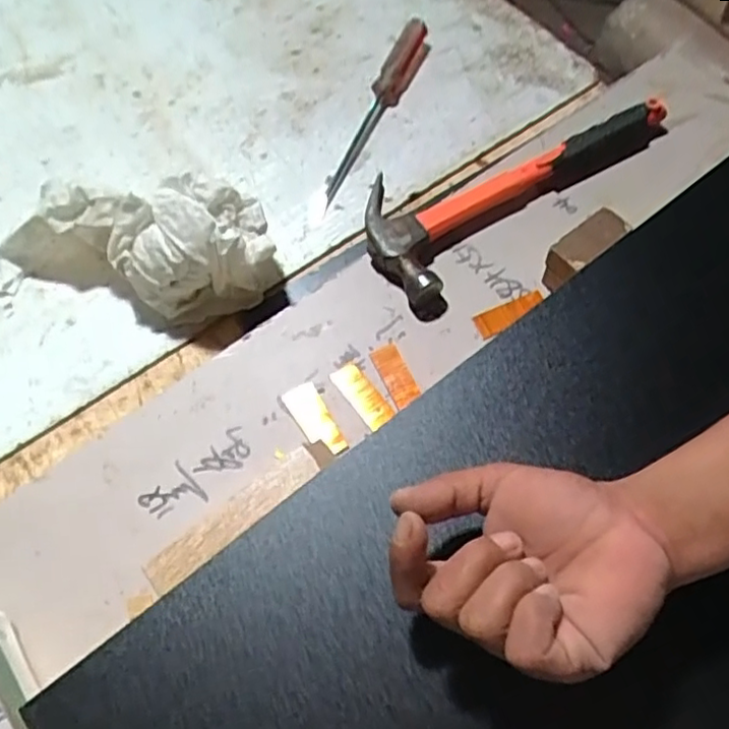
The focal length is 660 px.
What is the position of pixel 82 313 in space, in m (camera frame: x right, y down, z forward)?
(-0.205, -0.037, 0.481)

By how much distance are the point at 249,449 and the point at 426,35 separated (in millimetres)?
424

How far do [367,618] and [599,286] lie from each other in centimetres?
24.8

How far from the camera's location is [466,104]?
56.9cm

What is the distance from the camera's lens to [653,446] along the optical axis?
0.39m

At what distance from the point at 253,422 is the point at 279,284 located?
0.12 meters

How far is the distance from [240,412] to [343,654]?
0.16 metres

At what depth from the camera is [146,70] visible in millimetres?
595

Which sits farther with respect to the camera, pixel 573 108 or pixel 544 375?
pixel 573 108

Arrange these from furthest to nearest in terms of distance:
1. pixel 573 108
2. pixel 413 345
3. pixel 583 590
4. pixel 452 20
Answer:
1. pixel 452 20
2. pixel 573 108
3. pixel 413 345
4. pixel 583 590

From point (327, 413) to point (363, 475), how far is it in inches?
2.90

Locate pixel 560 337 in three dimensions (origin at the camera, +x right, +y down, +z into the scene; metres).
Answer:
(0.120, -0.017, 0.403)

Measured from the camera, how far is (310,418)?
0.43 metres

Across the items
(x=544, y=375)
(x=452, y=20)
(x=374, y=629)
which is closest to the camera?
(x=374, y=629)

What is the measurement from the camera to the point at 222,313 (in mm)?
480

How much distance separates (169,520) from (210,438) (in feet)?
0.18

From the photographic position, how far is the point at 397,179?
0.54 metres

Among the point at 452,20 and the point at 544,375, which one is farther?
the point at 452,20

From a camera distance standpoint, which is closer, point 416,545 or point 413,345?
point 416,545

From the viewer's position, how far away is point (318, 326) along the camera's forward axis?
1.493 feet

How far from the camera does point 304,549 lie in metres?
0.35

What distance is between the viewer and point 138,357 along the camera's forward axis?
473 millimetres

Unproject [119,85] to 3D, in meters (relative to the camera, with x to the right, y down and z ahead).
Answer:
(-0.223, -0.253, 0.600)
